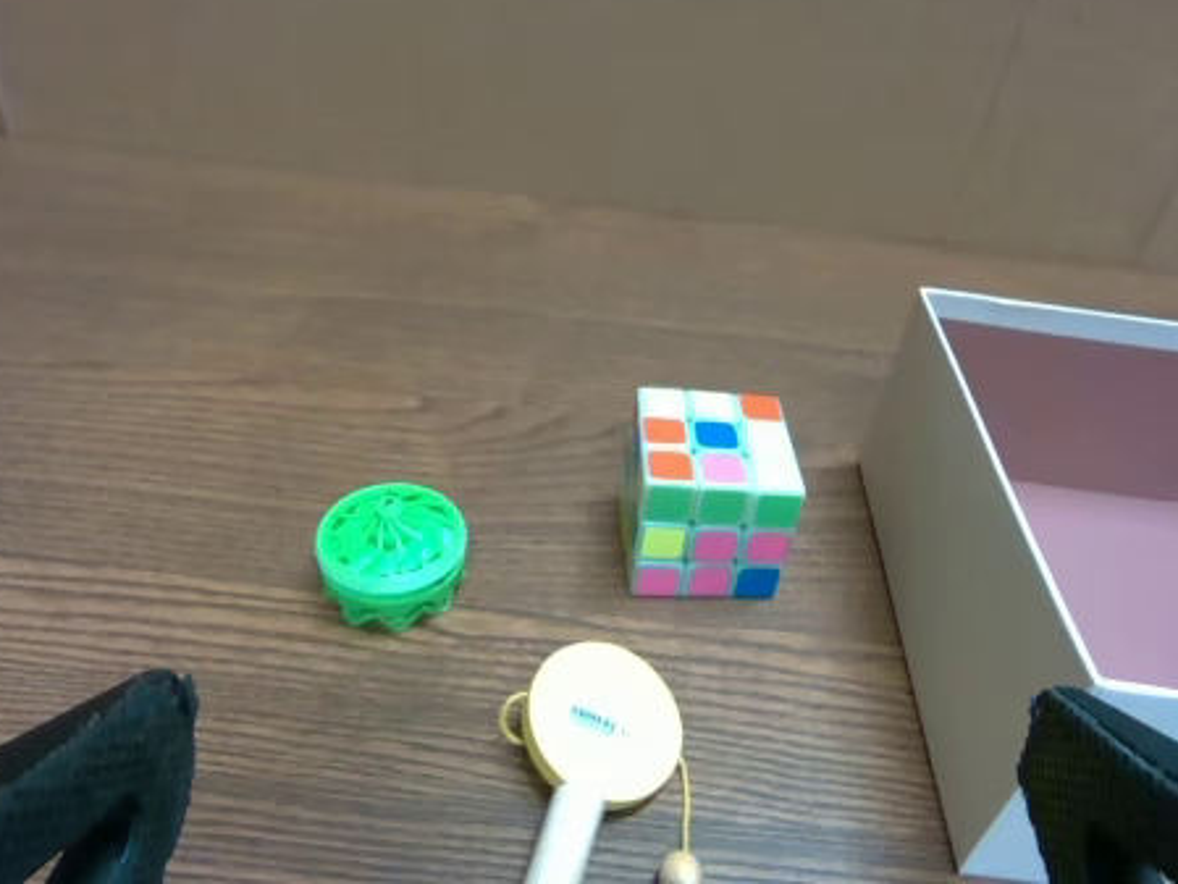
- Can you estimate how wide the round green toy seen at [392, 531] actually is?
Options: 5 centimeters | 10 centimeters | 20 centimeters
- 5 centimeters
- How far away from the viewer does the round green toy seen at [392, 531] sit?
Options: 30 centimeters | 8 centimeters | 16 centimeters
- 30 centimeters
- Work out how far the colour cube is from the camera's viewpoint.
Options: 16 centimeters | 29 centimeters
- 29 centimeters
